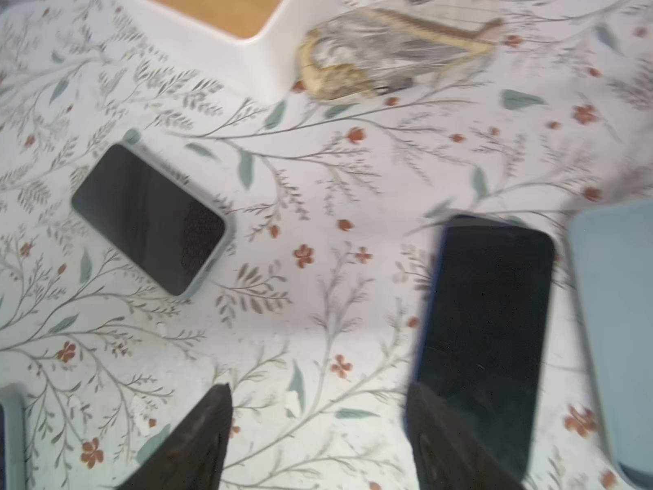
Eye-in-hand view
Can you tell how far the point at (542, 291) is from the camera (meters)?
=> 0.174 m
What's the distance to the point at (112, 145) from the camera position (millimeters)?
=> 254 mm
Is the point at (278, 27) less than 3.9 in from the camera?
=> no
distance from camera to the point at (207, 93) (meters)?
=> 0.260 m
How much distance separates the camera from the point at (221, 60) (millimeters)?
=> 219 mm
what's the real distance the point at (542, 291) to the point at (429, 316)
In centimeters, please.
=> 7.1 cm
